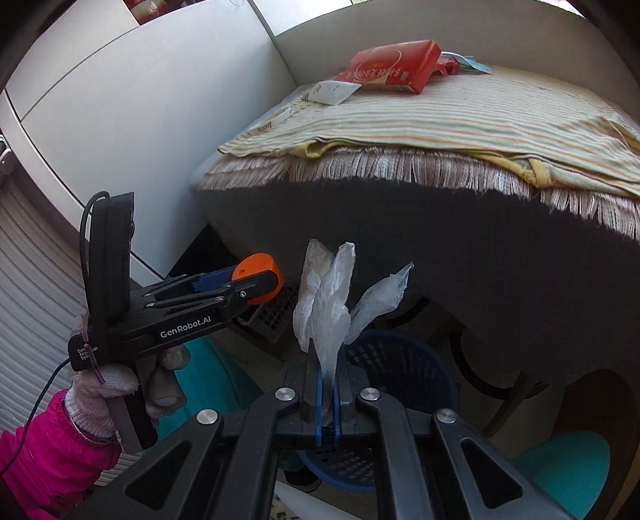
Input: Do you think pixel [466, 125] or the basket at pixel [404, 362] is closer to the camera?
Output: pixel [466, 125]
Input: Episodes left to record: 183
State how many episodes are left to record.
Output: 183 episodes
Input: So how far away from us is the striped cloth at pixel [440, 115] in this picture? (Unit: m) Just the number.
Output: 0.150
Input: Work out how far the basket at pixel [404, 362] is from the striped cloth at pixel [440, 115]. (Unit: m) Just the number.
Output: 0.395
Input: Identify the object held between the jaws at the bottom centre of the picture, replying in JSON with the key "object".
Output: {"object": "translucent white plastic bag"}
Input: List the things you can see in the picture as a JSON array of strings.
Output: ["red packet", "striped cloth with fringe", "table", "translucent plastic bag", "black gripper", "blue basket", "handheld black device with an orange part", "gloved hand", "pink sleeve", "teal seats"]
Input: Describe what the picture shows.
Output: A black gripper holds a crumpled translucent plastic bag in front of a table covered with a striped, fringed cloth and a red packet, while a gloved hand at the left holds another black device.
